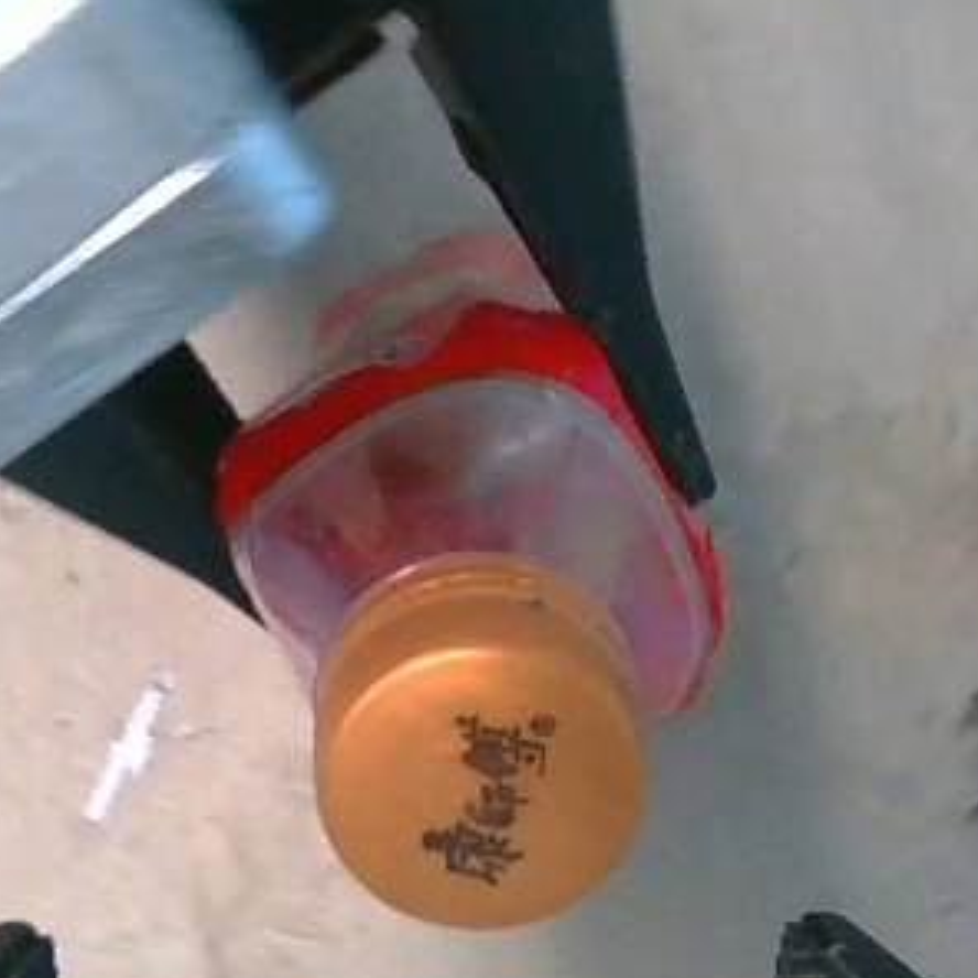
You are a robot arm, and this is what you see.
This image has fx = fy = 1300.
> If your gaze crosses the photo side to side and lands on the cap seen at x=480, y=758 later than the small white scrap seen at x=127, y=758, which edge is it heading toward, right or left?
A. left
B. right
B
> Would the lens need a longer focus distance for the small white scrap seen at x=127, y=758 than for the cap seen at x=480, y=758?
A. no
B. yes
B
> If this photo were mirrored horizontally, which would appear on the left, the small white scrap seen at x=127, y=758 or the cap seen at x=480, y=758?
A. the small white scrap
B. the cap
B
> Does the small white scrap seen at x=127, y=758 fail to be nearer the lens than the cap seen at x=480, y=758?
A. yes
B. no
A
